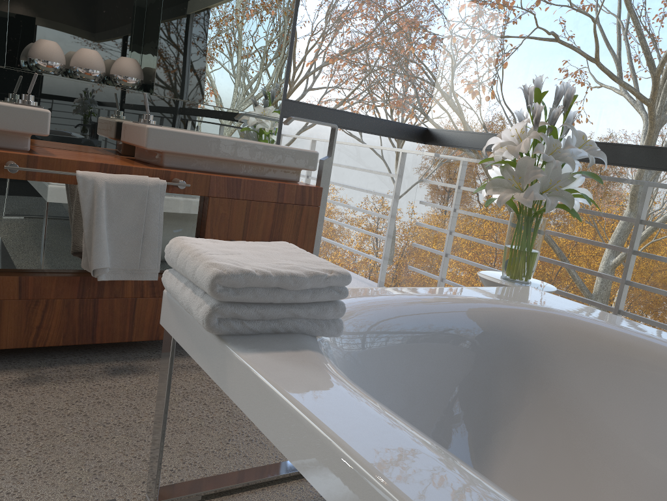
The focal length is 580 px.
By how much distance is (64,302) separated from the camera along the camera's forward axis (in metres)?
2.00

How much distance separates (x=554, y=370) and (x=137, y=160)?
175 cm

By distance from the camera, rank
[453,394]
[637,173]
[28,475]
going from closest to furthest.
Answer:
[28,475] → [453,394] → [637,173]

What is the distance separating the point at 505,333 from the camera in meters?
1.66

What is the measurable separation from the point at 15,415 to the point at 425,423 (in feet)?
3.77

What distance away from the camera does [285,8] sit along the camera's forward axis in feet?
8.88

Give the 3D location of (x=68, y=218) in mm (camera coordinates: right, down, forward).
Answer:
(-914, -91, 1994)

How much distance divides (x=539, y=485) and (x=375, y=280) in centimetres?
5489

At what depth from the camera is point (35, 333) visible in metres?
1.97

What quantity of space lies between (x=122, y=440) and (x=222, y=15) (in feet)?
5.94

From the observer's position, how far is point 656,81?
12006 mm

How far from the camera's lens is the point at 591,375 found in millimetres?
1598

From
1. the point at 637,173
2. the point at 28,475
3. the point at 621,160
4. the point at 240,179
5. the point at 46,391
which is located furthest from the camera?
the point at 637,173

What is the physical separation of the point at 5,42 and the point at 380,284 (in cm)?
669

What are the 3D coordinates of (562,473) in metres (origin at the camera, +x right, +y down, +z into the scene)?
(0.60, 0.60, 1.52)

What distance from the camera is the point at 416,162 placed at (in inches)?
237

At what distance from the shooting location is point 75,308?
202 centimetres

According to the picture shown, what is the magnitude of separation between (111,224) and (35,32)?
1.02 m

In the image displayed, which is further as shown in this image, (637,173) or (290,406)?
(637,173)

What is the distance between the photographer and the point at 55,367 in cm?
197

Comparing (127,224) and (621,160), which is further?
(621,160)

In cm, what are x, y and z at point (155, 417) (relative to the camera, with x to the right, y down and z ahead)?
(-41, 40, 133)

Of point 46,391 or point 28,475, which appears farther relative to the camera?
point 46,391
